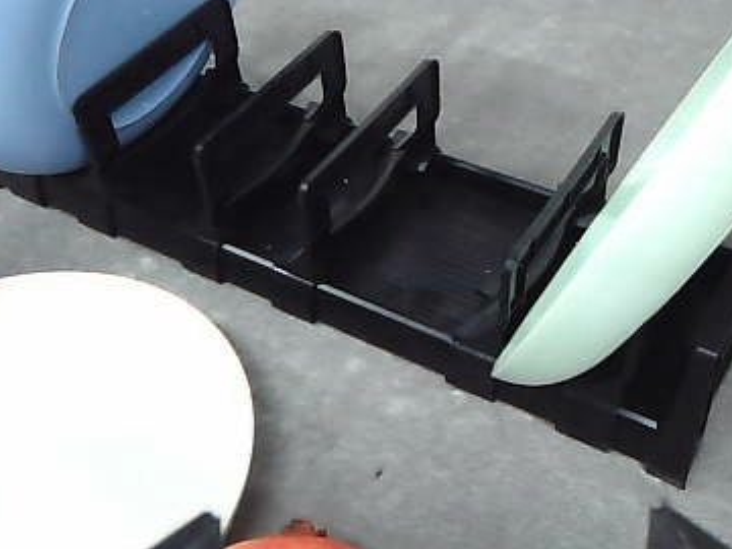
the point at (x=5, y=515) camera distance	37 centimeters.
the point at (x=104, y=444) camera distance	39 centimeters.
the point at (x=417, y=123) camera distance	45 centimeters.
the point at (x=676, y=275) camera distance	26 centimeters.
